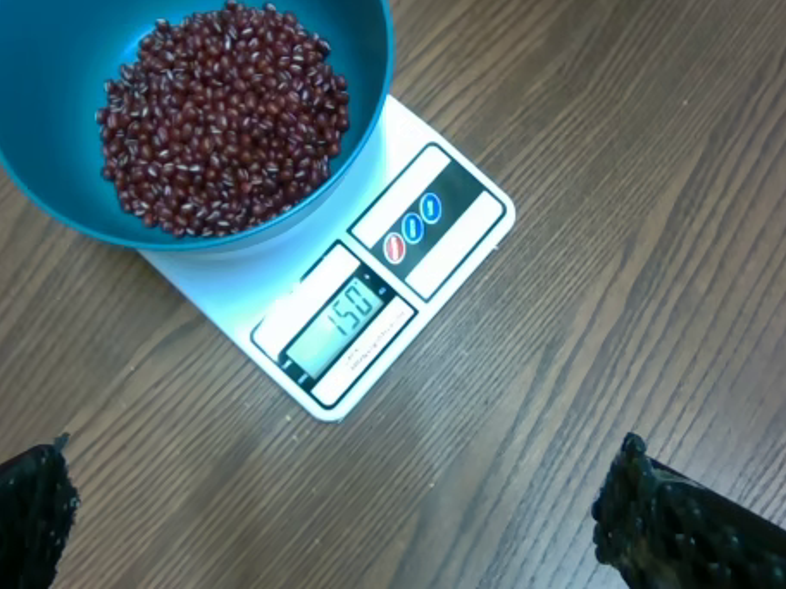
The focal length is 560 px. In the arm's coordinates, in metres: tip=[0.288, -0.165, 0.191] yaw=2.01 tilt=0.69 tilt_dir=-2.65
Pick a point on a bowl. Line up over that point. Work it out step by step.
Bowl: at (71, 19)
Where the gripper would land: (358, 433)
Error right in the image ≈ -0.134 m
Error up in the image ≈ 0.188 m
Image right, in the arm's axes = (cos(yaw), sin(yaw)) = (cos(2.01), sin(2.01)) = (-0.425, 0.905)
Image up, in the arm's axes = (-sin(yaw), cos(yaw)) = (-0.905, -0.425)
Move = error right × image right + error up × image up = -0.134 × (-0.425, 0.905) + 0.188 × (-0.905, -0.425) = (-0.113, -0.201) m
Goal = tip + move = (0.288, -0.165) + (-0.113, -0.201) = (0.175, -0.366) m
Distance to move = √((-0.113)² + (-0.201)²) = 0.231 m
Lined up already (within 0.02 m)? 0.231 ≥ 0.02, so no
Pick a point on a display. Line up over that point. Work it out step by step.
Display: at (338, 322)
Where the gripper would land: (358, 433)
Error right in the image ≈ -0.010 m
Error up in the image ≈ 0.054 m
Image right, in the arm's axes = (cos(yaw), sin(yaw)) = (cos(2.01), sin(2.01)) = (-0.425, 0.905)
Image up, in the arm's axes = (-sin(yaw), cos(yaw)) = (-0.905, -0.425)
Move = error right × image right + error up × image up = -0.010 × (-0.425, 0.905) + 0.054 × (-0.905, -0.425) = (-0.045, -0.032) m
Goal = tip + move = (0.288, -0.165) + (-0.045, -0.032) = (0.243, -0.197) m
Distance to move = √((-0.045)² + (-0.032)²) = 0.055 m
Lined up already (within 0.02 m)? 0.055 ≥ 0.02, so no
